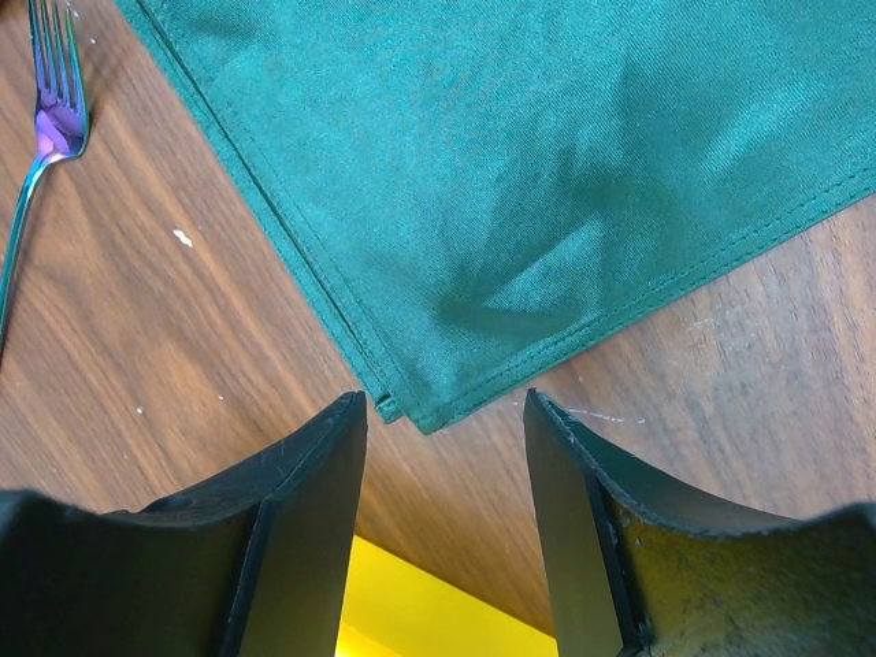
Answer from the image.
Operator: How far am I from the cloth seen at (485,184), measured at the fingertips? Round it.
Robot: 7 centimetres
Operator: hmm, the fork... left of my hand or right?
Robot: left
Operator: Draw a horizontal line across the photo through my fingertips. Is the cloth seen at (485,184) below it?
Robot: no
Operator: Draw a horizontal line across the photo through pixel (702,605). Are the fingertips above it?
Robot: yes
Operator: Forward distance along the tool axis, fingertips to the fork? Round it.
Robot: 11 centimetres
